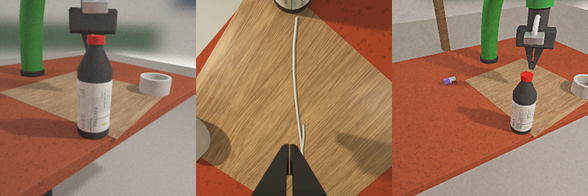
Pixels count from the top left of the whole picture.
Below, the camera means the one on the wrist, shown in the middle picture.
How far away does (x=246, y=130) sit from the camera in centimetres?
23.8

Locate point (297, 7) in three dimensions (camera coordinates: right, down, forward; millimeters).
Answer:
(5, -126, 177)

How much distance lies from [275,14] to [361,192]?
0.378 metres

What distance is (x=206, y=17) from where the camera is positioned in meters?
0.859

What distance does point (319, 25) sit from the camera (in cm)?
20.1

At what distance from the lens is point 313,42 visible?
8.13 inches

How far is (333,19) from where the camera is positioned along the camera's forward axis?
0.660 feet

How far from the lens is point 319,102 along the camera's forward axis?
0.752 feet

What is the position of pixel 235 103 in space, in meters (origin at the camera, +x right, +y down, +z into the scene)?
(-0.108, 0.011, 0.225)

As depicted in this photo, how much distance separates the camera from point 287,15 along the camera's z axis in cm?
19.6

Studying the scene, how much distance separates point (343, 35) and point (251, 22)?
14.8 cm

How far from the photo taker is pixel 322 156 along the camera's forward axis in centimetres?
25.4

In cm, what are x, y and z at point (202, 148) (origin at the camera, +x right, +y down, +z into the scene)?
(-16.5, 9.1, 21.7)

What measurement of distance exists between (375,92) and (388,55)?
0.061 m

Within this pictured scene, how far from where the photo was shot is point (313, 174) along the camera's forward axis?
10.1 centimetres

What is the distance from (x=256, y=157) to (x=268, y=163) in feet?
0.096
